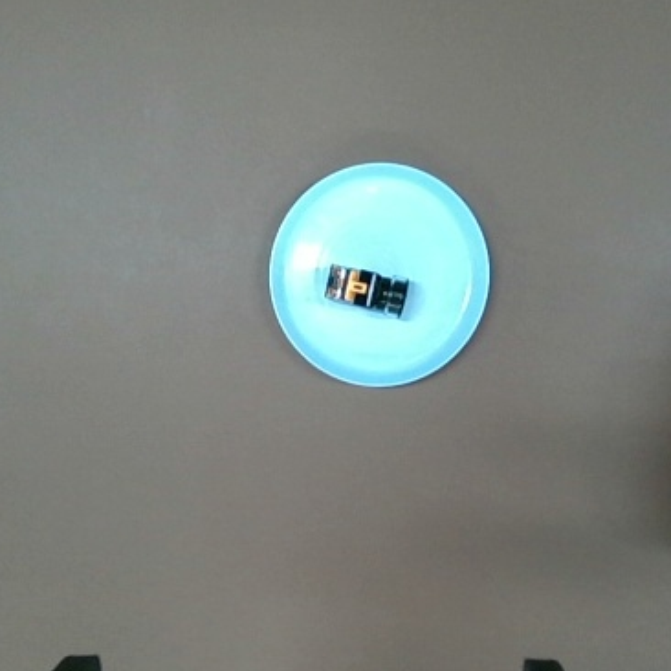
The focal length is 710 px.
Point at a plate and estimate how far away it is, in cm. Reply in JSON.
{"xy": [385, 219], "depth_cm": 59.9}
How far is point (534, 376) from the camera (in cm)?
62.4
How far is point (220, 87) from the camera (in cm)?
59.6
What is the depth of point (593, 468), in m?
0.63
